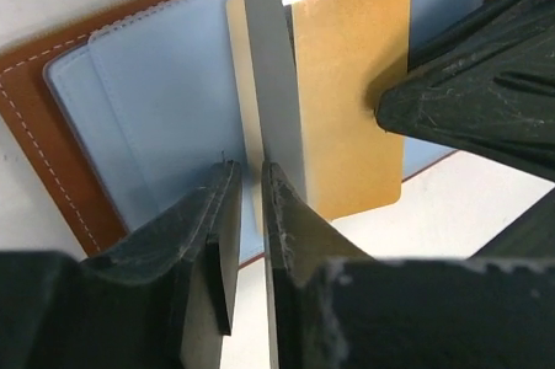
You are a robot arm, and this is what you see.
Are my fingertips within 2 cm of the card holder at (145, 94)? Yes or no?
No
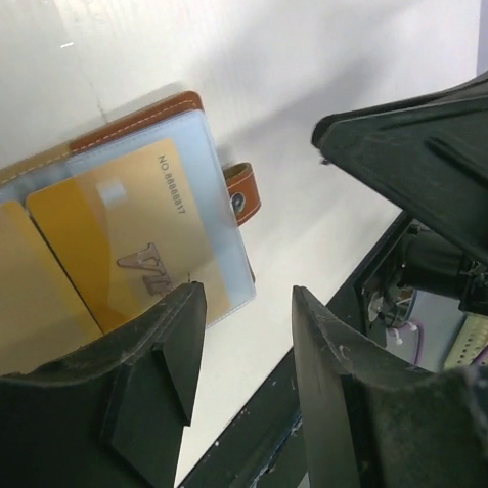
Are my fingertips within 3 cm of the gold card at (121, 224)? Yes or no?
No
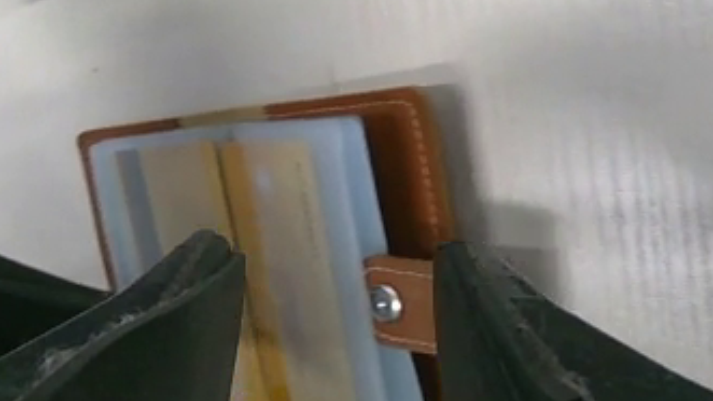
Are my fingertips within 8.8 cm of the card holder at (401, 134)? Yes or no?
Yes
